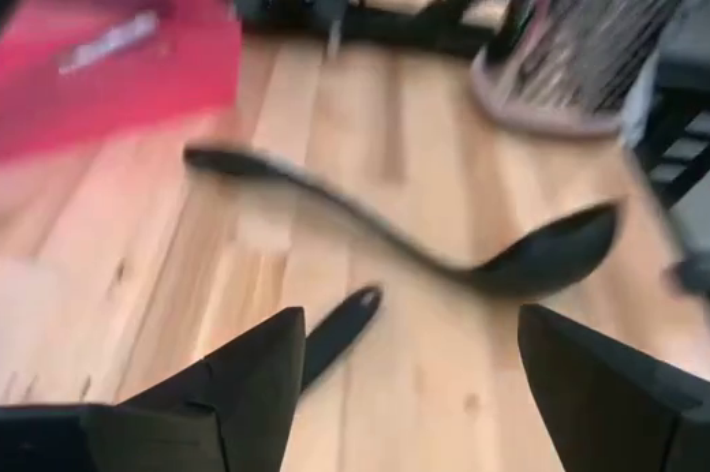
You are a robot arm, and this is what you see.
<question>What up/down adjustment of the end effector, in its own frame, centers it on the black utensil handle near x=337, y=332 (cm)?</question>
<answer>down by 8.5cm</answer>
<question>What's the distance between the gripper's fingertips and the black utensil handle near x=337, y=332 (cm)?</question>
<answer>16.9cm</answer>
